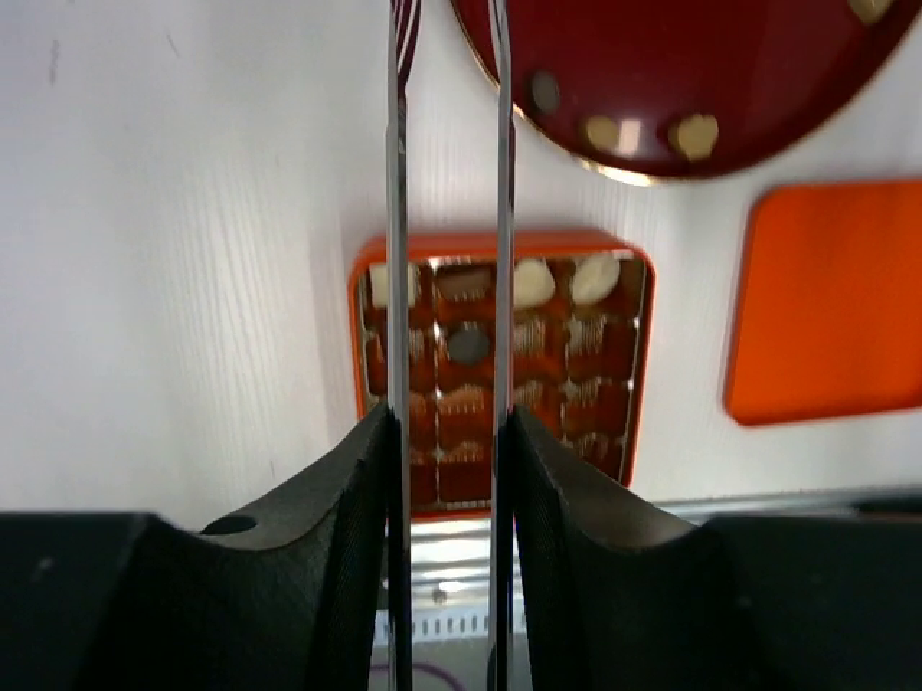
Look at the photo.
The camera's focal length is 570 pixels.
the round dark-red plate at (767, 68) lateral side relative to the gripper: right
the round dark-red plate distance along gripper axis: 27.9 cm
